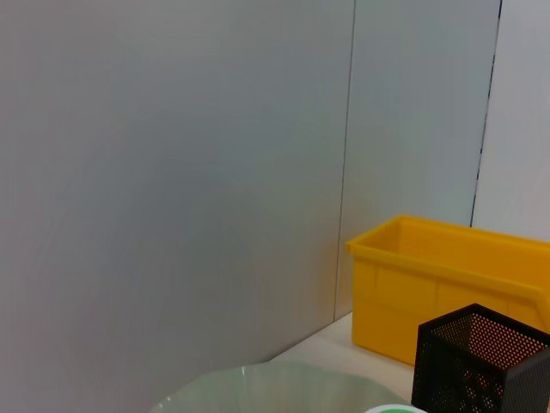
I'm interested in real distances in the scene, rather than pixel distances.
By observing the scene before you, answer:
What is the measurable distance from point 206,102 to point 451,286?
274mm

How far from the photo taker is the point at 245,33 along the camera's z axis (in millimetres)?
425

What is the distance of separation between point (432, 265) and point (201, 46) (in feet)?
0.918

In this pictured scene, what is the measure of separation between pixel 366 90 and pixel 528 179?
0.401 metres

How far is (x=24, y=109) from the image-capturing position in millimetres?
306

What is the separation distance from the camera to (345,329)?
23.78 inches

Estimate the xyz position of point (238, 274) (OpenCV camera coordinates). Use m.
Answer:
(-0.028, 0.060, 0.476)

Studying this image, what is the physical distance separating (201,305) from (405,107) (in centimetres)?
36.6

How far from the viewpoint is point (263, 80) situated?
1.480 feet

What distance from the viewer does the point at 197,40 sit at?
38.9 cm

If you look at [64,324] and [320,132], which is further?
[320,132]

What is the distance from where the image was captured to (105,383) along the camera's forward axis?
390 millimetres

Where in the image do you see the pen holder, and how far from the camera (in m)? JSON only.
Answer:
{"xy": [482, 360], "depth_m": 0.350}

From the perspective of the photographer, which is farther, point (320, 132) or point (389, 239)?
point (389, 239)

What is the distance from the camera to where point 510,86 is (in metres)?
0.818

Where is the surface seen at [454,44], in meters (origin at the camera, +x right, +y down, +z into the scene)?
(0.250, -0.223, 0.715)

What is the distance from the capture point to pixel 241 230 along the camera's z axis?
0.467 m

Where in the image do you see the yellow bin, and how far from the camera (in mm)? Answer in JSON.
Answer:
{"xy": [447, 292], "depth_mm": 485}

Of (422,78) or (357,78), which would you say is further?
(422,78)
